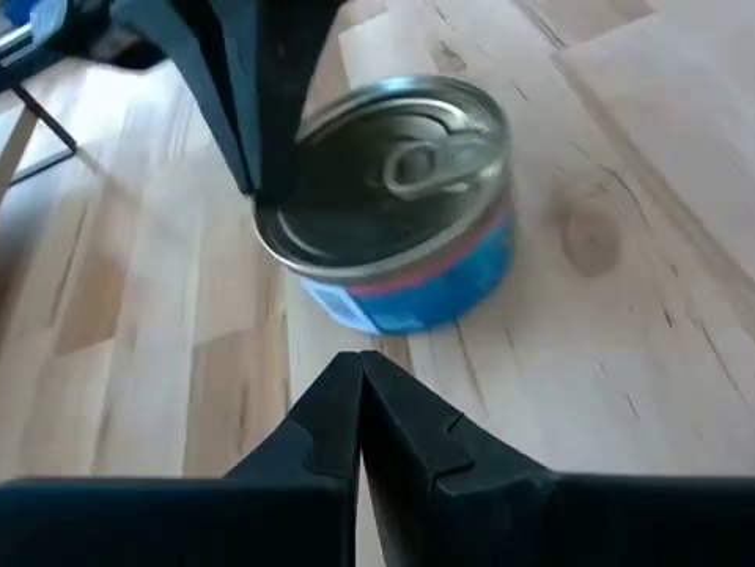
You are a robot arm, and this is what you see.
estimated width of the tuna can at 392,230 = 8 cm
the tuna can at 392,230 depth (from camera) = 15 cm
